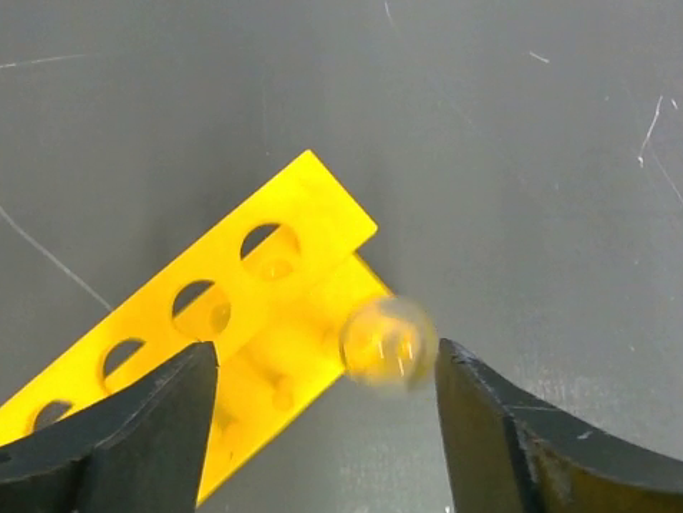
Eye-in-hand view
How far away does pixel (415,495) sit from the point where this was shot?
=> 27.3 cm
Roughly how far is pixel (415,495) from pixel (116,313) in the actual scene?
=> 17.2 cm
Is the distance from the camera to pixel (404,46) smaller than the distance from the camera to pixel (257,503)? Yes or no?
=> no
Of the two, pixel (116,313) and pixel (546,194), which one is farther back?
=> pixel (546,194)
